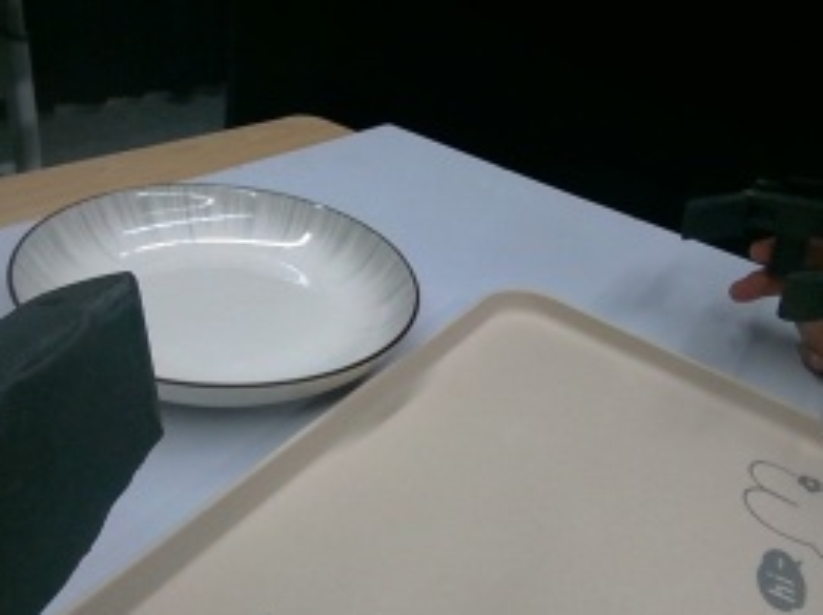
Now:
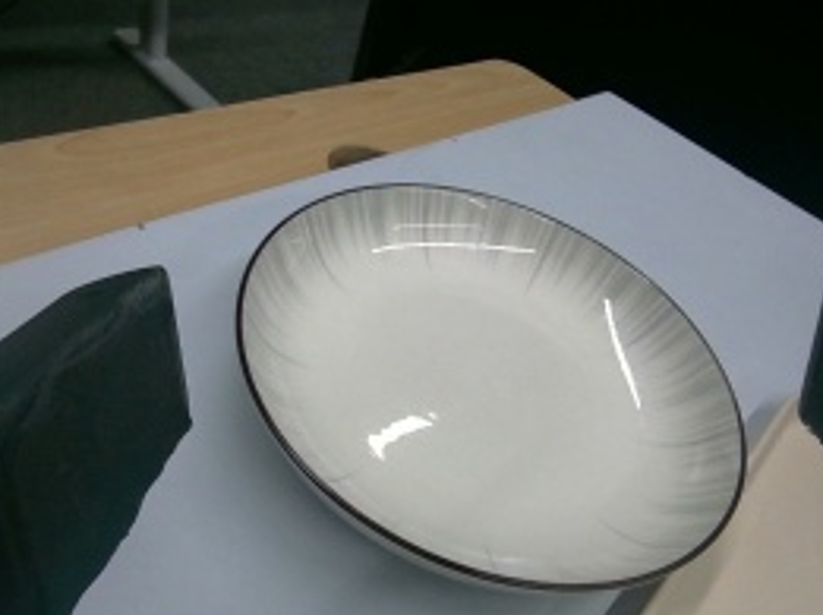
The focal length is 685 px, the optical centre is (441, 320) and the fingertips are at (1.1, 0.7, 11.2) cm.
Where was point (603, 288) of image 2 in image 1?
[333, 238]
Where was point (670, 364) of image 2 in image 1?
[380, 279]
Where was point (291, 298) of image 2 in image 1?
[64, 260]
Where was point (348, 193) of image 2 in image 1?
[114, 193]
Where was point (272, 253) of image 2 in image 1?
[46, 233]
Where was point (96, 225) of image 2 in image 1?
out of view
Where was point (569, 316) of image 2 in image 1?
[314, 262]
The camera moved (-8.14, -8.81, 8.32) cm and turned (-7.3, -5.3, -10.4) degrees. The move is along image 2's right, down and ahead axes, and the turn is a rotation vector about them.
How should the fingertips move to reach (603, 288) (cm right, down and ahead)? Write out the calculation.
Same point in image 1: (333, 238)
Lens distortion: small
With the camera's turn undone = (333, 238) rotated by (7.3, 5.3, 10.4) degrees = (420, 136)
Disparity in x = 420 − 603 = -183 px
Pixels from centre = 420 − 441 = -21 px
Depth = (focal length × move right − pixels from centre × move ahead) ÷ disparity = (685 × (-8.14) − (-21) × 8.32) ÷ (-183) = (-5575.9 − (-174.72)) ÷ (-183) = -5401.18 ÷ (-183) = 29.5 cm
Right of the camera = (x − centre x) × depth ÷ focal length = (603 − 441) × 29.5 ÷ 685 = 7.0 cm
Down from the camera = (y − centre y) × depth ÷ focal length = (288 − 320) × 29.5 ÷ 685 = -1.4 cm
Offset = (right, down, depth) − fingertips = (7.0, -1.4, 29.5) − (1.1, 0.7, 11.2) = (5.9, -2.1, 18.3) cm
If I closed now, would that point be between the fingertips? no
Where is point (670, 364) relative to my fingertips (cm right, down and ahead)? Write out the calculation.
Same point in image 1: (380, 279)
Lens distortion: small
With the camera's turn undone = (380, 279) rotated by (7.3, 5.3, 10.4) degrees = (459, 186)
Disparity in x = 459 − 670 = -211 px
Pixels from centre = 459 − 441 = 18 px
Depth = (focal length × move right − pixels from centre × move ahead) ÷ disparity = (685 × (-8.14) − 18 × 8.32) ÷ (-211) = (-5575.9 − 149.76) ÷ (-211) = -5725.66 ÷ (-211) = 27.1 cm
Right of the camera = (x − centre x) × depth ÷ focal length = (670 − 441) × 27.1 ÷ 685 = 9.1 cm
Down from the camera = (y − centre y) × depth ÷ focal length = (364 − 320) × 27.1 ÷ 685 = 1.7 cm
Offset = (right, down, depth) − fingertips = (9.1, 1.7, 27.1) − (1.1, 0.7, 11.2) = (8.0, 1.0, 15.9) cm
If I closed now, would that point be between the fingertips? no
